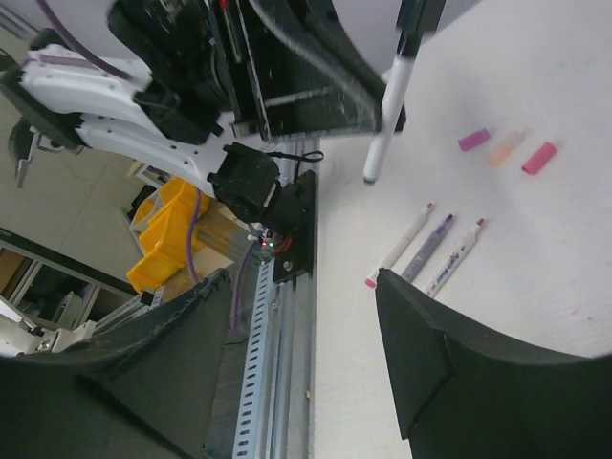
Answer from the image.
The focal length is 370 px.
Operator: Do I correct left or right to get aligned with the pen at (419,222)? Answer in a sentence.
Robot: I'm going with right.
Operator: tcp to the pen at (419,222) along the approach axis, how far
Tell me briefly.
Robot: The pen at (419,222): 7.0in.
